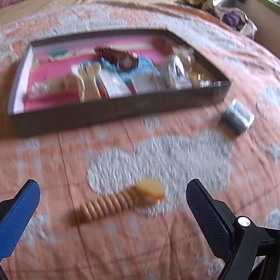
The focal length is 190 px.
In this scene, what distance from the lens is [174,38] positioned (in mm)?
358

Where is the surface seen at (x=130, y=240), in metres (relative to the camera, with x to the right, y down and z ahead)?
(-0.006, 0.090, 0.151)

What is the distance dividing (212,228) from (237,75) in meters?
0.350

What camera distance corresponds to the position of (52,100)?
232 millimetres

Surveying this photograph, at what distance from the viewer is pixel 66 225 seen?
14.8 cm

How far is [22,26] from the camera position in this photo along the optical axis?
0.451 metres

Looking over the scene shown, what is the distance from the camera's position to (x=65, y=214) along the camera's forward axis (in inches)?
6.05

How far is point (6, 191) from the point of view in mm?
150

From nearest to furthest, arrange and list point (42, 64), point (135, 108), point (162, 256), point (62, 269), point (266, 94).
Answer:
point (62, 269) < point (162, 256) < point (135, 108) < point (42, 64) < point (266, 94)

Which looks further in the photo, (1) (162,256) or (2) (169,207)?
(2) (169,207)

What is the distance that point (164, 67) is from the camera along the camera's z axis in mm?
262

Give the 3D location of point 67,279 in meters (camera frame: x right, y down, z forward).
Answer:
(-0.056, 0.122, 0.120)

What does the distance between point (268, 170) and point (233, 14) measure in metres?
1.641

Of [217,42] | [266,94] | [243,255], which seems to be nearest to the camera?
[243,255]

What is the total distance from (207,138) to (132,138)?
0.328ft

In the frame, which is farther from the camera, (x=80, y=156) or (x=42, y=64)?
(x=42, y=64)

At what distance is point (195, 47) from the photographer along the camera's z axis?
0.399 m

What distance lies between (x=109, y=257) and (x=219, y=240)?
4.19 inches

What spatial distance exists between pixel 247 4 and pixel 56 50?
6.556ft

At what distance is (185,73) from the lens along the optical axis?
262 mm

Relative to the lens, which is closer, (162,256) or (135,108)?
(162,256)

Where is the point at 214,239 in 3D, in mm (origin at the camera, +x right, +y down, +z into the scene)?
(37, 48, 76)

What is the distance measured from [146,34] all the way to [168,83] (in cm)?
19.4
